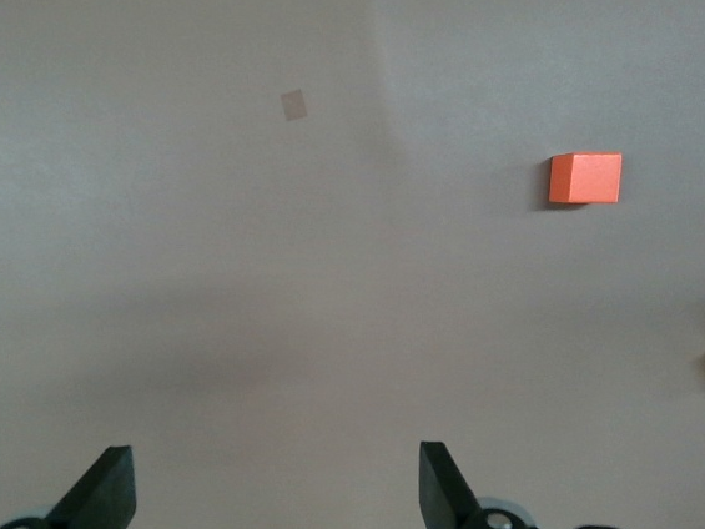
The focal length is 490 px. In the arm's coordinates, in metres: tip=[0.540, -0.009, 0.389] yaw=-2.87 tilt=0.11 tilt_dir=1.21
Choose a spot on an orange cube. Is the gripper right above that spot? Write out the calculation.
Orange cube: pixel (584, 177)
Going straight down, the gripper lands at: (323, 263)
Offset right in the image ≈ 0.262 m
Offset up in the image ≈ 0.092 m
Image right, in the arm's axes = (cos(yaw), sin(yaw)) = (cos(-2.87), sin(-2.87)) = (-0.963, -0.268)
Image up, in the arm's axes = (-sin(yaw), cos(yaw)) = (0.268, -0.963)
Move = offset right · image right + offset up · image up = 0.262 · (-0.963, -0.268) + 0.092 · (0.268, -0.963) = (-0.228, -0.159) m
New position = tip + move = (0.540, -0.009) + (-0.228, -0.159) = (0.312, -0.168) m
Length of the move = √((-0.228)² + (-0.159)²) = 0.278 m
Lined up (within 0.02 m)? 0.278 ≥ 0.02, so no
